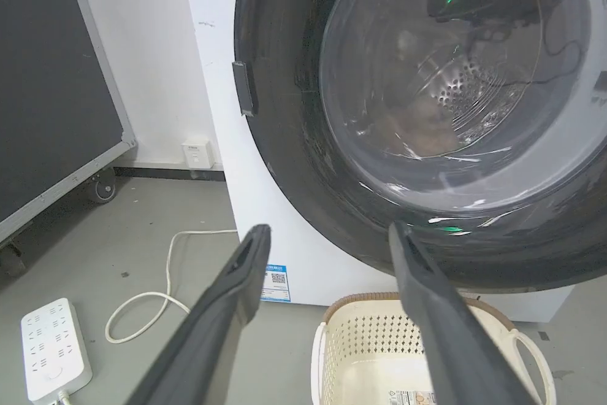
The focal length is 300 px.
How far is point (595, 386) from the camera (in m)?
0.513
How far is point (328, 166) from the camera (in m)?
0.414
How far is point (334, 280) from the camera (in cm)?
57.6
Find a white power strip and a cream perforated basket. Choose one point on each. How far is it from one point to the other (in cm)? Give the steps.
White power strip: at (59, 373), depth ≈ 51.7 cm
Cream perforated basket: at (370, 367), depth ≈ 54.5 cm
Difference in the image plane ≈ 56.4 cm
Depth difference = 54.5 − 51.7 = 2.8 cm
Straight-line distance = √(difference in the image plane² + depth difference²) = √(56.4² + 2.8²) = 56.5 cm
